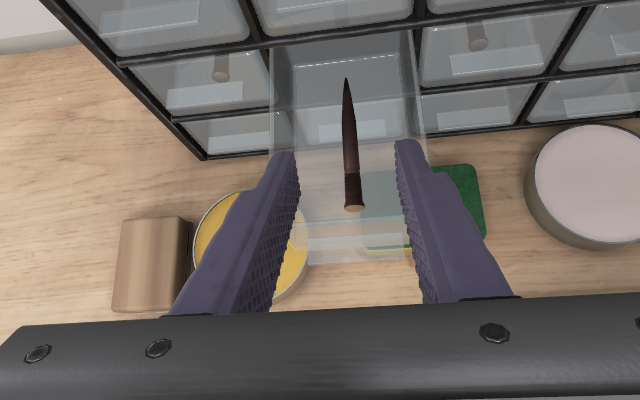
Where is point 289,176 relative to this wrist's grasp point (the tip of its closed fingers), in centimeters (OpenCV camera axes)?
(-2.7, 0.5, -2.0)

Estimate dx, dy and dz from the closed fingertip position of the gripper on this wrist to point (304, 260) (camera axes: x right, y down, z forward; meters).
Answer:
(-0.025, 0.064, 0.129)

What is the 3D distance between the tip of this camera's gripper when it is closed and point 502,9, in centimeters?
13.3

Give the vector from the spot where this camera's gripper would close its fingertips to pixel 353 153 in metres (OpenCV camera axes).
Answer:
(0.010, -0.016, 0.077)

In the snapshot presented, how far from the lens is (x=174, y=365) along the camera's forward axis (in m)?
0.07

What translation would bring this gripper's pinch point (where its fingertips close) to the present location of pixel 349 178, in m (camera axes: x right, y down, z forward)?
(0.007, 0.001, 0.071)

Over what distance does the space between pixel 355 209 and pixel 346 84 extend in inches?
3.82

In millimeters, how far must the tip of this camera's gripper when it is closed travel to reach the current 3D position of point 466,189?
160

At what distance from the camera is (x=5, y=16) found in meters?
0.45

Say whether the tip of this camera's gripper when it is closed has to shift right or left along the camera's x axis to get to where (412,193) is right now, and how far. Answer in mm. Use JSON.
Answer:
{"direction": "right", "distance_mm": 19}

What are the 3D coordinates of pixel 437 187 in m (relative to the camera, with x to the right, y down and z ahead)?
(0.041, -0.004, 0.145)

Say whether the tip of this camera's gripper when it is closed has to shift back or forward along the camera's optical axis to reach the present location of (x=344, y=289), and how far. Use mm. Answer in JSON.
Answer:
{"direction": "forward", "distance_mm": 143}

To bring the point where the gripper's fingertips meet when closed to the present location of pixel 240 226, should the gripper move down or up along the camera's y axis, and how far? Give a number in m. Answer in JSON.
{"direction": "down", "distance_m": 0.024}

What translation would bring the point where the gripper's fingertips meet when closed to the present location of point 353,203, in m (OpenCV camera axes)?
(0.009, 0.018, 0.063)

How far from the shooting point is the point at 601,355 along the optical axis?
0.204 ft

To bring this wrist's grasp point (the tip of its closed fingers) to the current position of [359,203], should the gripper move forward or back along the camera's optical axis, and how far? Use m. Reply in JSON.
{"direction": "forward", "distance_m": 0.063}

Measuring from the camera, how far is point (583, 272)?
12.88 inches

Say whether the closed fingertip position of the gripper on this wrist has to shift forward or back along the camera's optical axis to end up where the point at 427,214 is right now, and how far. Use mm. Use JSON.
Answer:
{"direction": "back", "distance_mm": 78}
